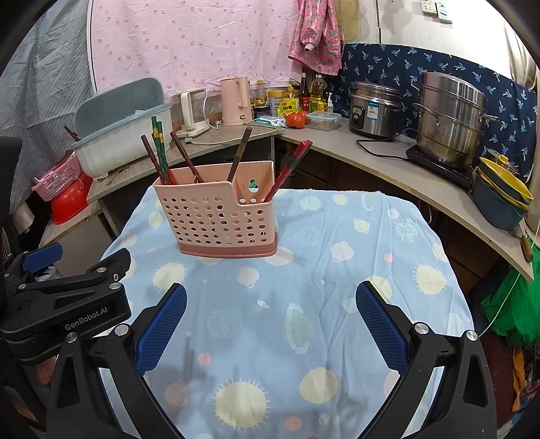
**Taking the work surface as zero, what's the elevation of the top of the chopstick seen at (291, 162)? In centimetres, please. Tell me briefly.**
Its top is 19.5 centimeters up.

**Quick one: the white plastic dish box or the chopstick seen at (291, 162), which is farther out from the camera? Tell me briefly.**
The white plastic dish box is farther.

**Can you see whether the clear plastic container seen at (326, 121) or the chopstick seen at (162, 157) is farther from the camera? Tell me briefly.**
the clear plastic container

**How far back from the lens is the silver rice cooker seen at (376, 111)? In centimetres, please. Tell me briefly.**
Somewhere near 72.0 centimeters.

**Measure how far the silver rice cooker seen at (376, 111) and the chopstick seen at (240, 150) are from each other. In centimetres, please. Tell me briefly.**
Roughly 79.9 centimeters.

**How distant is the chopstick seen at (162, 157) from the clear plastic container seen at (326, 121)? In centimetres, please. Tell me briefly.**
78.4 centimeters

